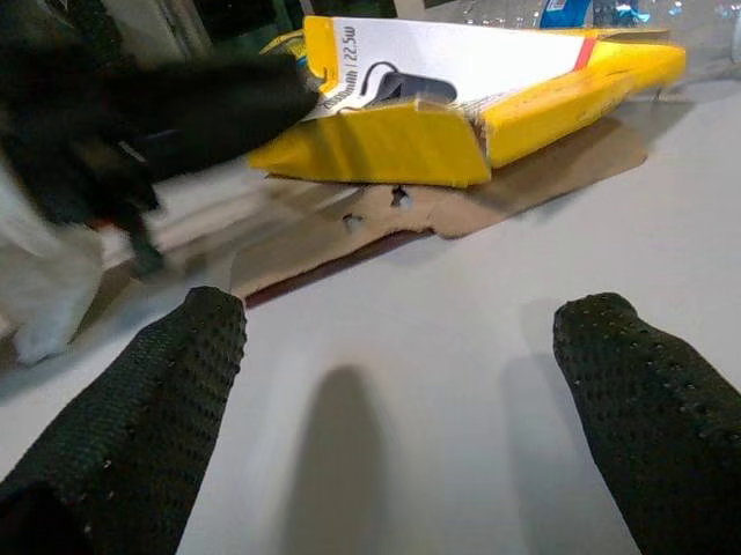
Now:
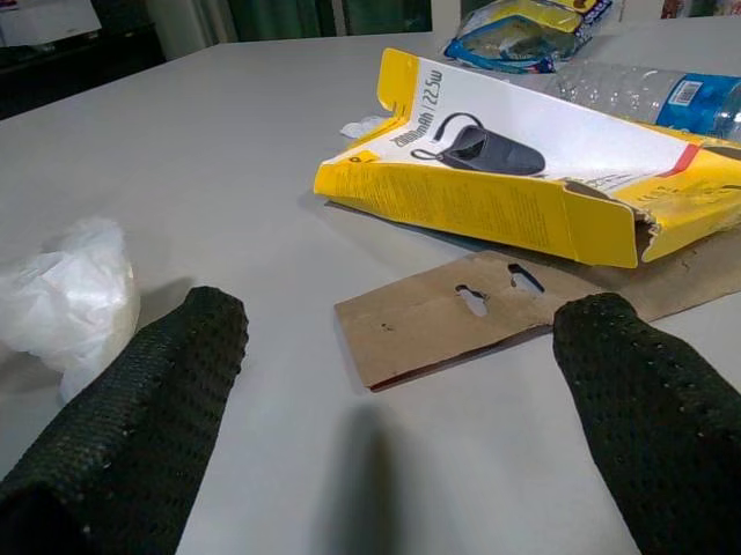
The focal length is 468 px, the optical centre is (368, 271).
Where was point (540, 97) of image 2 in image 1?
[440, 28]
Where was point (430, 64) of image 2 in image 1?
[342, 21]
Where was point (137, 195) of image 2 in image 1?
hidden
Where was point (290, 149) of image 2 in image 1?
hidden
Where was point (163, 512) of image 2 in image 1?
on the gripper
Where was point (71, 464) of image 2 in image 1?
on the gripper
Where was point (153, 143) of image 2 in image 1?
hidden
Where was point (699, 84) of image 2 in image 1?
out of view
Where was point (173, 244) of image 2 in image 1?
hidden
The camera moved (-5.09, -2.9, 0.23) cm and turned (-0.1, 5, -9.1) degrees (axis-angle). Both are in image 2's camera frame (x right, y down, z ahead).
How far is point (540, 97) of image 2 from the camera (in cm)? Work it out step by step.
In image 1: (440, 28)
Lens distortion: small
Without the rotation = (440, 28) rotated by (0.1, -5, 9.1) degrees = (436, 41)
Shift in x = 436 - 540 = -104 px
Pixels from centre = 436 - 368 = 68 px
Depth = (focal length * move right - pixels from centre * move ahead) / shift = (468 * (-5.09) - 68 * 0.23) / (-104) = (-2382.12 - 15.64) / (-104) = -2397.76 / (-104) = 23.1 cm
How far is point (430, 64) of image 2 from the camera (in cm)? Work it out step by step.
In image 1: (342, 21)
Lens distortion: small
Without the rotation = (342, 21) rotated by (0.1, -5, 9.1) degrees = (341, 14)
Shift in x = 341 - 430 = -89 px
Pixels from centre = 341 - 368 = -27 px
Depth = (focal length * move right - pixels from centre * move ahead) / shift = (468 * (-5.09) - (-27) * 0.23) / (-89) = (-2382.12 - (-6.21)) / (-89) = -2375.91 / (-89) = 26.7 cm
